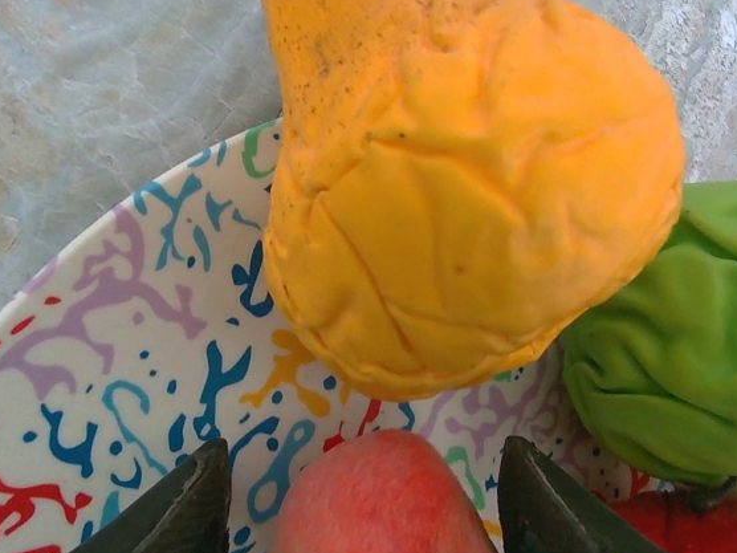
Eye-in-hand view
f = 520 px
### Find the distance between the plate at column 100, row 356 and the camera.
8.9 cm.

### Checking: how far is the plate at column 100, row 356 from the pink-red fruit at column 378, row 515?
5.4 cm.

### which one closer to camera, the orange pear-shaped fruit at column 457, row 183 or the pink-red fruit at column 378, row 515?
The orange pear-shaped fruit.

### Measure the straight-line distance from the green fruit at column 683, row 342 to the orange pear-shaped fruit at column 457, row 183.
6.7 cm.

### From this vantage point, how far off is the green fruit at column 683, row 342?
9.6 cm.

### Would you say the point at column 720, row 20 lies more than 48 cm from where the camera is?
No.

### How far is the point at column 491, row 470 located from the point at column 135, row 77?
11.9 cm.

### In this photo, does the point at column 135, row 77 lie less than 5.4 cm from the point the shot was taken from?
No.

